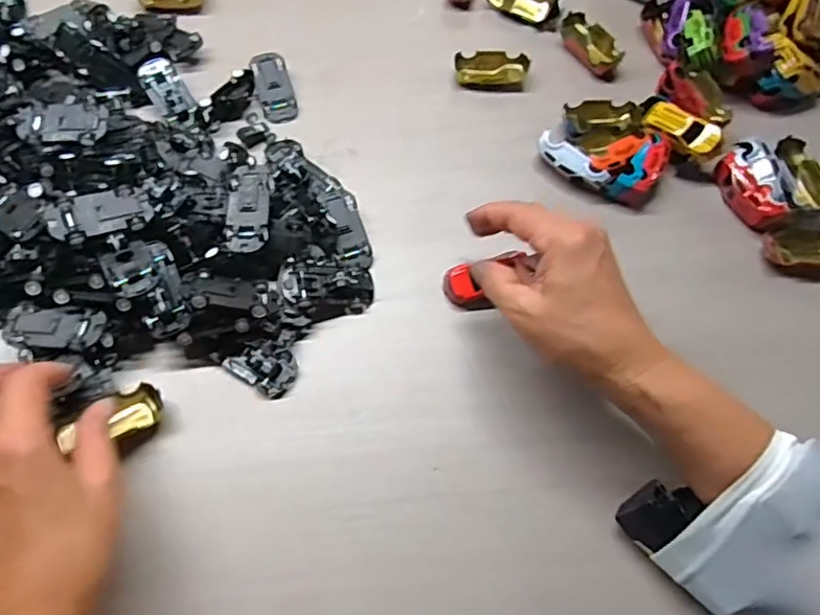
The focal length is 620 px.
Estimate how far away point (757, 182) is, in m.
0.466
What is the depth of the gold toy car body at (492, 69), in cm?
55.0
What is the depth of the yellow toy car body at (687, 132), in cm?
49.4
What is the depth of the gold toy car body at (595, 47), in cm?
56.5
